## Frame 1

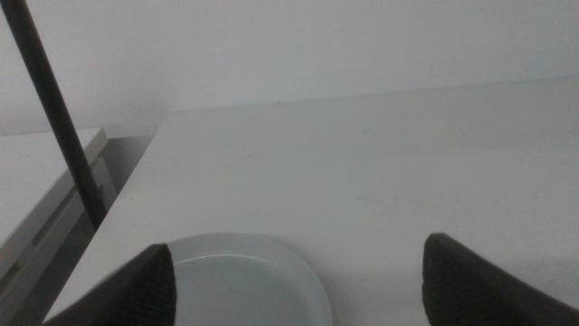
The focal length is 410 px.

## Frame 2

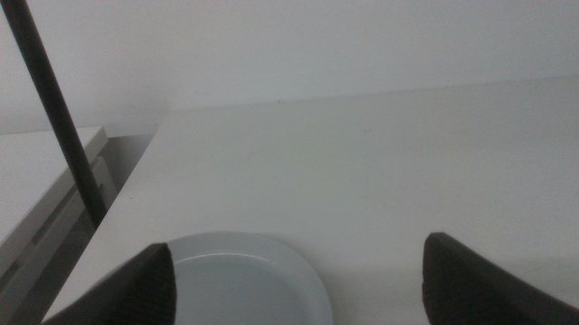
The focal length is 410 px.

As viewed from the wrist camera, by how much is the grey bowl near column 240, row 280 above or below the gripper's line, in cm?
That's 13.3 cm down, gripper frame.
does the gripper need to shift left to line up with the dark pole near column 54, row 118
yes
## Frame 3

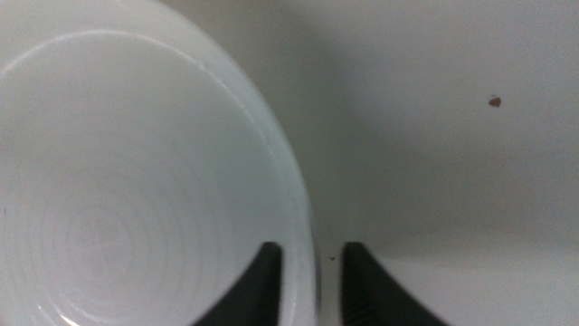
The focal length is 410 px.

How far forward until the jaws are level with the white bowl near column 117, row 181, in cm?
Close to 2.8 cm.
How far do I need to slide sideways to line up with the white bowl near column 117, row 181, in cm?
About 6.4 cm to the left.
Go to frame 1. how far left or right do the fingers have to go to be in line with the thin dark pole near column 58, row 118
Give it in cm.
Estimate: 21.8 cm to the left.
